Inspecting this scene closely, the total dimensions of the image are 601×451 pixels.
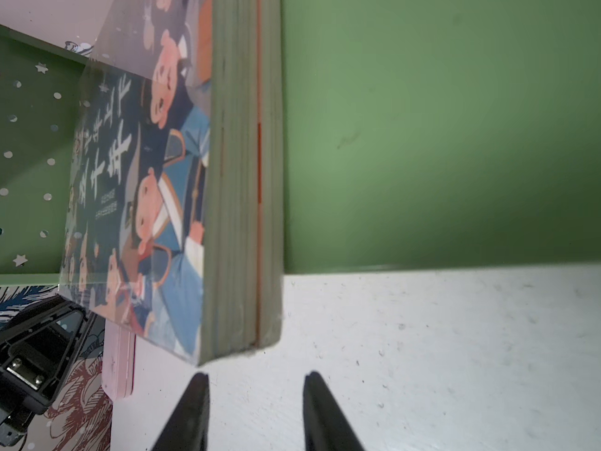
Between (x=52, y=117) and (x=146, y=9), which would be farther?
(x=52, y=117)

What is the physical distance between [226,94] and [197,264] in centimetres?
4.2

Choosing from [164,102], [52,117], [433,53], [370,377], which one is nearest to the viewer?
[433,53]

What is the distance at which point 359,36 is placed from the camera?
0.269 feet

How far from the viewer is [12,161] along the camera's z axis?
22.3 cm

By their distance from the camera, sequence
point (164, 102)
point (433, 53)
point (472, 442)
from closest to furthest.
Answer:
point (433, 53) → point (164, 102) → point (472, 442)

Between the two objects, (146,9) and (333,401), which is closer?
(333,401)

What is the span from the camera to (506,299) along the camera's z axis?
17.0 cm

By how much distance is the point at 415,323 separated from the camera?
7.79 inches

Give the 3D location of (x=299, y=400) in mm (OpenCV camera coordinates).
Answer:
(-3, 125, 251)

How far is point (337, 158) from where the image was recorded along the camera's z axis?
0.279 feet

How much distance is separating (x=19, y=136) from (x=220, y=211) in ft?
0.891

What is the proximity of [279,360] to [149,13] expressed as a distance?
243 millimetres

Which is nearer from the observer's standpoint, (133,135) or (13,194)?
(133,135)

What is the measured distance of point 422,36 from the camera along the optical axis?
0.071 metres

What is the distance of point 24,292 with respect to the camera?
52.3cm

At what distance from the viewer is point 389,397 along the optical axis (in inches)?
8.12

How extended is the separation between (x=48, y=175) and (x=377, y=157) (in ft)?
0.947

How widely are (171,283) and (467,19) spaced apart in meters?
0.088

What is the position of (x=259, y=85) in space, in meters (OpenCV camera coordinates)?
(-0.012, -0.039, 0.089)

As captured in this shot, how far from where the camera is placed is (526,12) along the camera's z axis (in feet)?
0.194

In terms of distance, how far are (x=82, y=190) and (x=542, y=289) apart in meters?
0.267

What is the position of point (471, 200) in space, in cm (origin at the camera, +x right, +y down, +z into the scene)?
(3.1, -0.5, 6.4)
